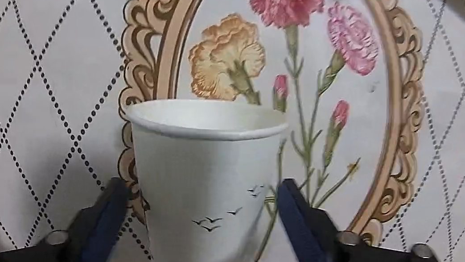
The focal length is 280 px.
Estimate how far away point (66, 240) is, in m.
0.066
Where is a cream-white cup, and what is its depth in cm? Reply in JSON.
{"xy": [204, 158], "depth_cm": 8.8}
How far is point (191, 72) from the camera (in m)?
0.162
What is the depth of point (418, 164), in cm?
15.9
